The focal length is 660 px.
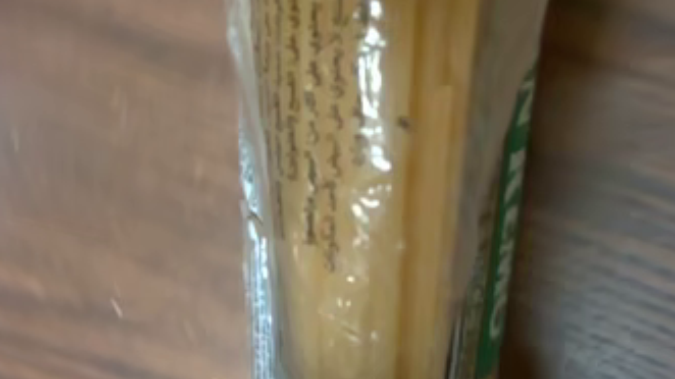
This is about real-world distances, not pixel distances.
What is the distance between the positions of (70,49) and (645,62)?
5.67 inches

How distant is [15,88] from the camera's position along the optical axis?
0.194 meters

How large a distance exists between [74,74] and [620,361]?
0.158 meters

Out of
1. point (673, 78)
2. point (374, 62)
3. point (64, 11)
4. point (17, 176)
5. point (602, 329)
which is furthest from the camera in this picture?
point (17, 176)

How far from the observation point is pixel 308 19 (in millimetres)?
65

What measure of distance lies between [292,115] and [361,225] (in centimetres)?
1.3

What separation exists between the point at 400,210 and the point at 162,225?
0.134m

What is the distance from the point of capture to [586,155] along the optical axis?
13.7 cm

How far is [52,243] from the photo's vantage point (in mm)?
208

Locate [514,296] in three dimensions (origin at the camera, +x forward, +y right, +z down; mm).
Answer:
(153, 42, 25)

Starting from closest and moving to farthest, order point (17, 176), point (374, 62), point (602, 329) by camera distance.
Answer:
point (374, 62)
point (602, 329)
point (17, 176)

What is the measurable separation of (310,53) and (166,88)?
116 millimetres

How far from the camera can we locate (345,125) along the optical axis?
0.215ft

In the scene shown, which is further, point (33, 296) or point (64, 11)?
point (33, 296)

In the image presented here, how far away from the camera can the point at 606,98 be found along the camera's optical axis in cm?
13.2

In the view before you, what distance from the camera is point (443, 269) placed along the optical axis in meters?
0.069

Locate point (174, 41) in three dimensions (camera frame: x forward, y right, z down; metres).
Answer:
(0.168, -0.041, -0.037)

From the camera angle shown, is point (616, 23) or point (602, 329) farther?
point (602, 329)

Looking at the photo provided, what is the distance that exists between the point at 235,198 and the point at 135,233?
1.48 inches

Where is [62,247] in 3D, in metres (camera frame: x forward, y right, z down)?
(0.207, -0.085, 0.018)

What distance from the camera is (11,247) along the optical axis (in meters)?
0.217

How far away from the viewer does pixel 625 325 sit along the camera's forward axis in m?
0.145

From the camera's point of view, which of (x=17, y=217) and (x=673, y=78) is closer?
(x=673, y=78)
